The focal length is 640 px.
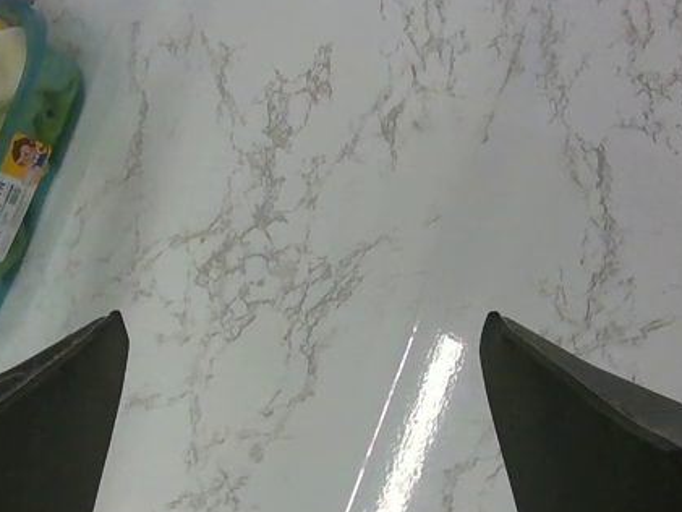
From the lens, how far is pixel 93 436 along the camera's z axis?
0.126 m

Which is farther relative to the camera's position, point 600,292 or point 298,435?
point 298,435

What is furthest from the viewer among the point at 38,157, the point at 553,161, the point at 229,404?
the point at 38,157

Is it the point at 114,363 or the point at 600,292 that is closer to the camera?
the point at 114,363

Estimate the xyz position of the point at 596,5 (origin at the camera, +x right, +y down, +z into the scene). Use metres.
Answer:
(0.165, -0.162, 0.412)

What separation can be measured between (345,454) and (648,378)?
0.639ft

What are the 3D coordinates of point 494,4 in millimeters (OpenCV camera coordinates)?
(108, -177, 445)

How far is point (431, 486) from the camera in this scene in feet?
1.317

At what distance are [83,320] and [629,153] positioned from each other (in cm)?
47.0

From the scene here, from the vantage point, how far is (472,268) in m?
0.416

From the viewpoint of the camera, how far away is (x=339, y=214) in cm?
47.1

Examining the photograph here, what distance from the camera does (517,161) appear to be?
416 mm

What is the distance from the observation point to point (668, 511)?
0.249 feet

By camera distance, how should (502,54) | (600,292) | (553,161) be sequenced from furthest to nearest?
(502,54)
(553,161)
(600,292)

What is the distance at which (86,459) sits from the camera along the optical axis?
0.122 metres

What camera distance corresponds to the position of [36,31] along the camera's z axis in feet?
1.860

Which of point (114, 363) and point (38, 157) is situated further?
point (38, 157)

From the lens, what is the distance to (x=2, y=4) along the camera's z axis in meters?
0.600

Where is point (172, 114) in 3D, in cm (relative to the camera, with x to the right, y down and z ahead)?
(-15.6, -13.1, 57.5)

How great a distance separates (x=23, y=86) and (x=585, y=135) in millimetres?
475

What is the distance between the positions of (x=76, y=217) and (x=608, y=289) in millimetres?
480

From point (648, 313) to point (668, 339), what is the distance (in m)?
0.017

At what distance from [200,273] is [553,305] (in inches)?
11.01
